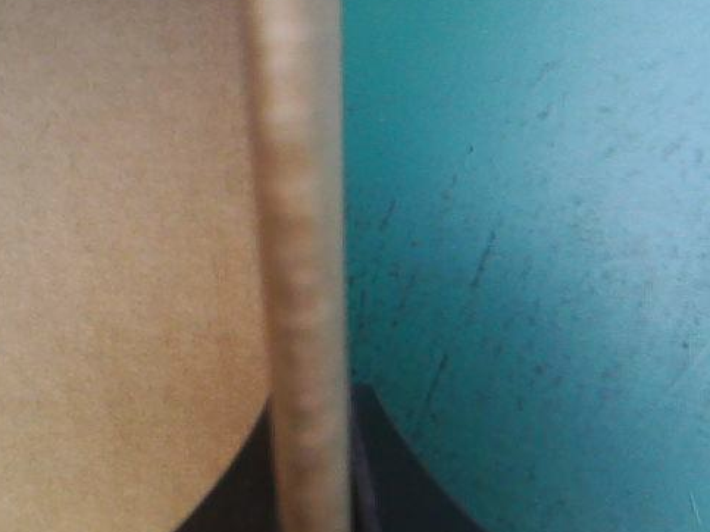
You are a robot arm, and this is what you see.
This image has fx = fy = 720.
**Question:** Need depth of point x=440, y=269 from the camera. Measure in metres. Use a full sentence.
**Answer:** Point x=440, y=269 is at a depth of 0.313 metres.

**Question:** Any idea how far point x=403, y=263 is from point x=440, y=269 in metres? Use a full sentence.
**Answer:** Between point x=403, y=263 and point x=440, y=269, the distance is 0.017 metres.

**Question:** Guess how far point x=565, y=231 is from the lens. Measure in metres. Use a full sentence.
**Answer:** The distance from the camera to point x=565, y=231 comes out to 0.297 metres.

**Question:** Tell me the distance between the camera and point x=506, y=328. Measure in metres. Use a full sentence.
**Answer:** Point x=506, y=328 has a depth from the camera of 0.299 metres.

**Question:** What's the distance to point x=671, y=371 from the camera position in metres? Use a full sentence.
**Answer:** The distance from the camera to point x=671, y=371 comes out to 0.275 metres.

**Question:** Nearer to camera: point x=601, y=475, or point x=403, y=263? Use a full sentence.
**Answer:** Comparing point x=601, y=475 with point x=403, y=263, the nearer to the camera is point x=601, y=475.

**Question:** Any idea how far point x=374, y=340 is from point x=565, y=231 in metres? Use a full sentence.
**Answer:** The Euclidean distance from point x=374, y=340 to point x=565, y=231 measures 0.091 metres.

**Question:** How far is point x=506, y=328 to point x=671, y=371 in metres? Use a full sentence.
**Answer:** In the real scene, point x=506, y=328 and point x=671, y=371 are separated by 0.060 metres, point to point.

